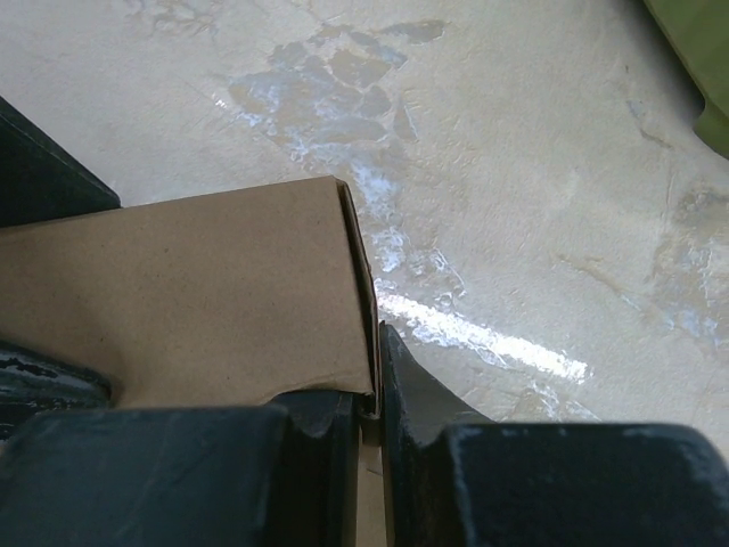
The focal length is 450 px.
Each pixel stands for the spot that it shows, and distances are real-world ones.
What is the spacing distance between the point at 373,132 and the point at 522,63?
87mm

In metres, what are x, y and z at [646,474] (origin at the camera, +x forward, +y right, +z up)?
(0.030, 0.019, -0.013)

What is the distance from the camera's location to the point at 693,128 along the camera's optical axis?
223 millimetres

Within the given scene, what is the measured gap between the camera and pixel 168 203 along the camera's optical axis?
110 millimetres

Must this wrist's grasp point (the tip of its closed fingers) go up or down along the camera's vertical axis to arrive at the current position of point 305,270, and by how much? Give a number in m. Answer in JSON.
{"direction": "up", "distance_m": 0.020}

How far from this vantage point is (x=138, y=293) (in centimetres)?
10.1

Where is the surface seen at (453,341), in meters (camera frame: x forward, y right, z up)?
(0.203, 0.036, -0.028)

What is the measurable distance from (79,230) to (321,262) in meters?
0.060

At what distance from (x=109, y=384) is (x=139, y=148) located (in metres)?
0.163

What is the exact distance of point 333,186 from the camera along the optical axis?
112 millimetres

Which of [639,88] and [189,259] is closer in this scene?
[189,259]

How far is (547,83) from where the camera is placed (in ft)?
0.746

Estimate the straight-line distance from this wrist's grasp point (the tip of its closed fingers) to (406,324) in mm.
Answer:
57

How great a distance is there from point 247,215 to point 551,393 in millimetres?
158

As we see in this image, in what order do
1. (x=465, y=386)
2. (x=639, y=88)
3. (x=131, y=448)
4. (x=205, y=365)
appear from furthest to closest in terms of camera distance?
(x=639, y=88)
(x=465, y=386)
(x=205, y=365)
(x=131, y=448)

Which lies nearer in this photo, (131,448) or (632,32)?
(131,448)

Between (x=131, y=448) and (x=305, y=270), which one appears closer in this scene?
(x=131, y=448)

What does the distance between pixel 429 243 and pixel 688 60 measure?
14.5cm

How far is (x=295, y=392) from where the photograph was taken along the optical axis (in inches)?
3.46

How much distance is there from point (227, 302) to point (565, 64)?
219 mm

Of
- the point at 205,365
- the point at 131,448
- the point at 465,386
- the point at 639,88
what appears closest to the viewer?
the point at 131,448

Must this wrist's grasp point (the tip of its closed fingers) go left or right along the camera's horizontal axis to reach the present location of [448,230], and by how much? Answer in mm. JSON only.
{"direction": "right", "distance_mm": 37}

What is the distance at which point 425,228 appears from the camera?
0.213 meters

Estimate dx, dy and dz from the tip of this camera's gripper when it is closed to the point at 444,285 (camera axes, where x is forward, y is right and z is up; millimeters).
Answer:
(58, 34, 16)

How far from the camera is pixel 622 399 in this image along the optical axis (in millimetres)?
199

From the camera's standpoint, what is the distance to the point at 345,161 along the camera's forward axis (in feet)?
0.717

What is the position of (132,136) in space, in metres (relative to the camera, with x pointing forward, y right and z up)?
(0.220, -0.119, 0.071)
